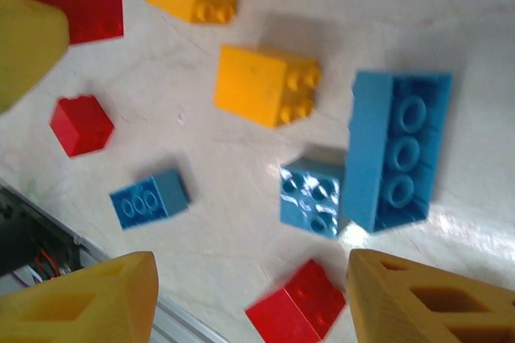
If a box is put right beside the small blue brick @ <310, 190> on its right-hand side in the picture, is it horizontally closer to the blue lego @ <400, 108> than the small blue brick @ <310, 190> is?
yes
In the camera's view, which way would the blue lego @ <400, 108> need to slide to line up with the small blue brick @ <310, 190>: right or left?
left
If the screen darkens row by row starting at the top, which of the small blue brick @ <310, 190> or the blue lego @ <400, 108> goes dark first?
the blue lego
